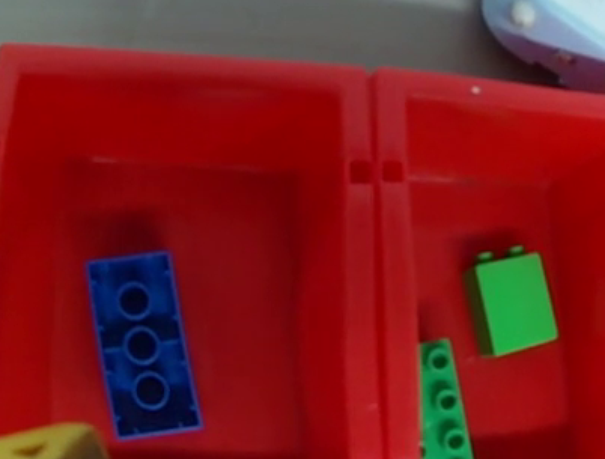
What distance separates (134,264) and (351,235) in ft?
0.28

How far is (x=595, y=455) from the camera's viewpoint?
23.3 cm

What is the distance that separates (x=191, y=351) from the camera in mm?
237

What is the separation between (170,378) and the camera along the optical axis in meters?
0.21

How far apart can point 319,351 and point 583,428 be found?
0.13 meters

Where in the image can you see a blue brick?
(140, 345)

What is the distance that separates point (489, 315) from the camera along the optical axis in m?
0.24

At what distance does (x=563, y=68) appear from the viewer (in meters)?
0.27

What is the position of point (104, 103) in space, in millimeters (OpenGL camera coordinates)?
(-64, 39, -192)

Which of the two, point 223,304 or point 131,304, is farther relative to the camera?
point 223,304

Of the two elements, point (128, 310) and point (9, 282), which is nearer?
point (9, 282)

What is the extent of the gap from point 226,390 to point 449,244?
111mm

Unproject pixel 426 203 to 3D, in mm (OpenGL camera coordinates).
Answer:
(53, 11, -267)

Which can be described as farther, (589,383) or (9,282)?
(589,383)

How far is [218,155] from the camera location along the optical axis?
0.784 feet

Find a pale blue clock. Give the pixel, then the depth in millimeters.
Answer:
[571,2], 270 millimeters

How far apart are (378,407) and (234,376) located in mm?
84

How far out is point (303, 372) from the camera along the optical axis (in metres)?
0.23

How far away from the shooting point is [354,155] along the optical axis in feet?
0.60
